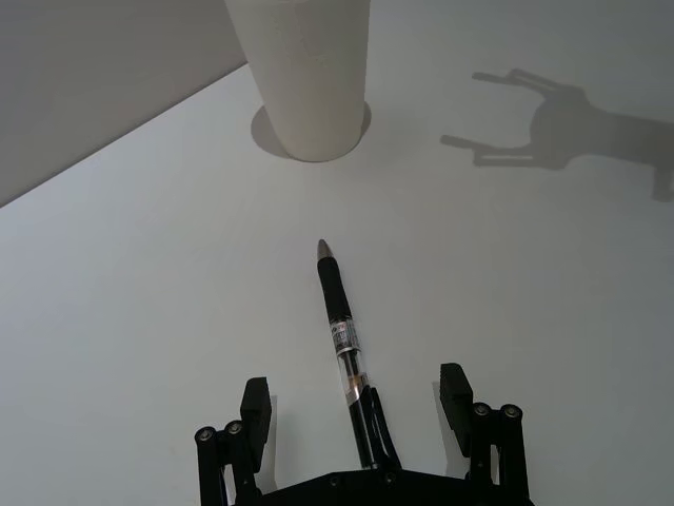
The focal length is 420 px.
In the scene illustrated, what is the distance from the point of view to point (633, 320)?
0.208m

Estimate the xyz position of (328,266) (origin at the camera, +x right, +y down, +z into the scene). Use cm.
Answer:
(-0.6, 1.1, 23.3)

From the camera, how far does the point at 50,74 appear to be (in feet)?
0.906

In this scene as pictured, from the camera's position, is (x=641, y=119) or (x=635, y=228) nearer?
(x=635, y=228)

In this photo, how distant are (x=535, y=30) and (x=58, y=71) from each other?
39.9 centimetres

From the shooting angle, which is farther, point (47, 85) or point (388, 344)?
point (47, 85)

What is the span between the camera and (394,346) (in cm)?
21.2

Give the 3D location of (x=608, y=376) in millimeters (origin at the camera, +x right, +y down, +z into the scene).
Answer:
(126, 61, 193)

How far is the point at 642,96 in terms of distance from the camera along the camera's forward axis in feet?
1.028

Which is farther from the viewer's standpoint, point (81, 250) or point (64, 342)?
point (81, 250)

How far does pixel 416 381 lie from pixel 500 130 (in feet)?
0.654

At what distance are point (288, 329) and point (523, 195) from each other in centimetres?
16.9

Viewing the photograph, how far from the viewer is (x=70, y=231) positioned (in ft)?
0.882

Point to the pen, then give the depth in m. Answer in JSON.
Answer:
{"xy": [339, 315], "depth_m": 0.213}

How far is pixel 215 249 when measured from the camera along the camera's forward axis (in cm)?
25.6

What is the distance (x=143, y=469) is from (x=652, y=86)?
421 millimetres

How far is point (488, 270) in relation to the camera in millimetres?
233

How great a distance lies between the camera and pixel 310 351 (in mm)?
214
